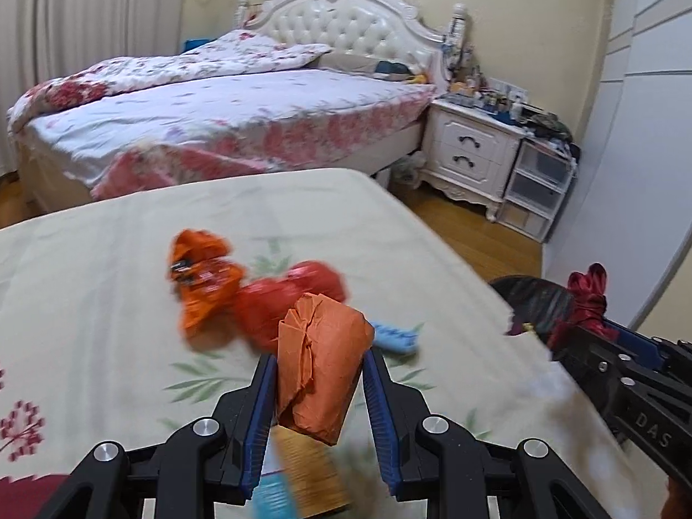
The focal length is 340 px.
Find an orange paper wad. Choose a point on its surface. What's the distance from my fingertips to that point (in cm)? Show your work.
Where the fingertips would meet: pixel (319, 366), depth ≈ 13.1 cm
Orange paper wad: pixel (318, 366), depth ≈ 11.4 cm
Forward = object depth − fingertip depth = 11.4 − 13.1 = -1.7 cm
Right of the fingertips ≈ 0.0 cm
Down from the fingertips ≈ -0.5 cm
Straight-line distance = √(forward² + right² + down²) = √((-1.7)² + 0.0² + (-0.5)²) = 1.8 cm
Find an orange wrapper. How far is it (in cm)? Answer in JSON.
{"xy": [199, 278], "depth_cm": 22.0}
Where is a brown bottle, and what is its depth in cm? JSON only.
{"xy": [312, 477], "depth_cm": 13.5}
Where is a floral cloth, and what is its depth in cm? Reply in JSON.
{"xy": [38, 294], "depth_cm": 22.3}
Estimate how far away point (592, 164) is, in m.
1.075
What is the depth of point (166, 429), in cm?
16.3
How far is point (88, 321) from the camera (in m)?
0.212
